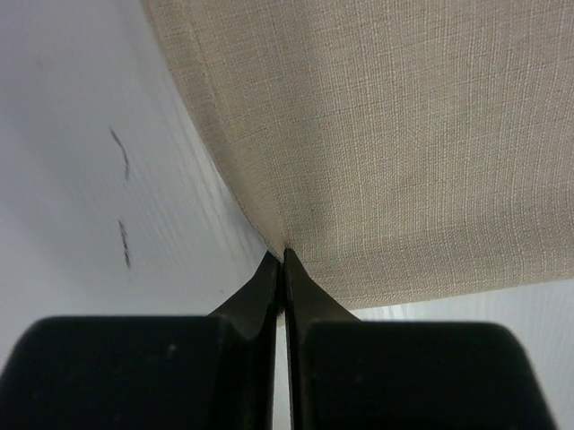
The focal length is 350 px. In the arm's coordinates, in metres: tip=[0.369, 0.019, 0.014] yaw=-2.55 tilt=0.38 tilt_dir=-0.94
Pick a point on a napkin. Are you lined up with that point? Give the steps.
Napkin: pixel (386, 134)
Where the gripper would land: (280, 256)
Offset right in the image ≈ 0.038 m
Offset up in the image ≈ 0.053 m
Image right, in the arm's axes = (cos(yaw), sin(yaw)) = (cos(-2.55), sin(-2.55)) = (-0.830, -0.558)
Image up, in the arm's axes = (-sin(yaw), cos(yaw)) = (0.558, -0.830)
Move = offset right × image right + offset up × image up = 0.038 × (-0.830, -0.558) + 0.053 × (0.558, -0.830) = (-0.002, -0.065) m
New position = tip + move = (0.369, 0.019) + (-0.002, -0.065) = (0.367, -0.046) m
Distance to move = √((-0.002)² + (-0.065)²) = 0.065 m
Lined up (within 0.02 m)? 0.065 ≥ 0.02, so no
